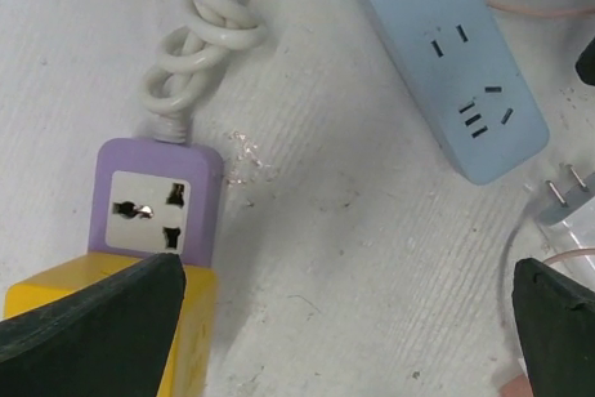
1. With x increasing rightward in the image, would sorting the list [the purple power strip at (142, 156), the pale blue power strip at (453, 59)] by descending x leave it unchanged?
no
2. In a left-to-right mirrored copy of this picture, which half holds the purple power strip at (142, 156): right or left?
right
